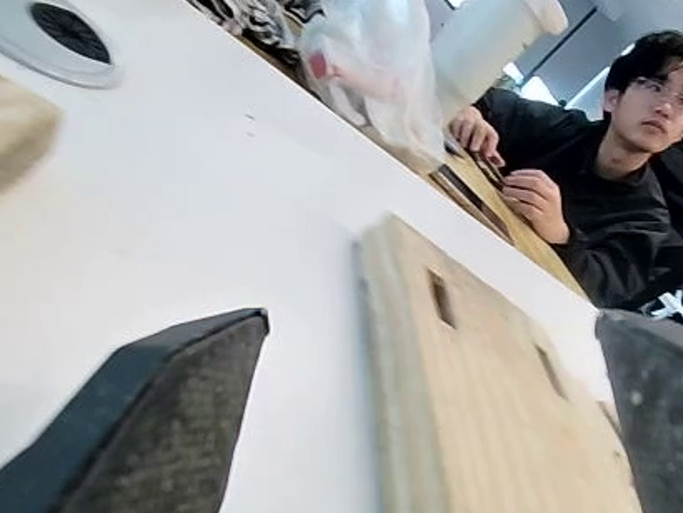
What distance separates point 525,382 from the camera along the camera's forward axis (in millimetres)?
226

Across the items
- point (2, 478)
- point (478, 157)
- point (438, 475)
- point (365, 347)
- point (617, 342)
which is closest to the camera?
point (2, 478)

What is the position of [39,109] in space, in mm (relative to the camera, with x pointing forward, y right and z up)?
(144, -77, 38)

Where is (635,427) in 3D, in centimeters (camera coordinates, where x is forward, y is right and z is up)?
(7.6, 4.8, -2.8)

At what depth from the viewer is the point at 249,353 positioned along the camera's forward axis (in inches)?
3.68

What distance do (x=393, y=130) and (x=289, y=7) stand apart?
14.3 cm

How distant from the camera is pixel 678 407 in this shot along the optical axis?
64mm

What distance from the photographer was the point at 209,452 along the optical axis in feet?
0.26

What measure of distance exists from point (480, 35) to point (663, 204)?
0.57 meters

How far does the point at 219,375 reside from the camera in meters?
0.08

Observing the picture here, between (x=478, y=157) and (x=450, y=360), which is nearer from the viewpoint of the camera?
(x=450, y=360)

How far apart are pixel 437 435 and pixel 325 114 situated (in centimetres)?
25.8

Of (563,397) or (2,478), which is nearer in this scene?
(2,478)

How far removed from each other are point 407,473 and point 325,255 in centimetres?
10.5

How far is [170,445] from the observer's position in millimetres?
69

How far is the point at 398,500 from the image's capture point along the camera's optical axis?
0.478ft

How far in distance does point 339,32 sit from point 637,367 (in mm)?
406

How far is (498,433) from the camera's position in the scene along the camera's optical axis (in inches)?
6.83

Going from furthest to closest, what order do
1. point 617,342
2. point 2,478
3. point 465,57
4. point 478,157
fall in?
point 478,157 → point 465,57 → point 617,342 → point 2,478

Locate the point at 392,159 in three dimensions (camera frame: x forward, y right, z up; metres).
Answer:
(0.398, 0.041, 0.077)

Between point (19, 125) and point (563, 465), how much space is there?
0.21m

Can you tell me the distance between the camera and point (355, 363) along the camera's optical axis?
188 mm
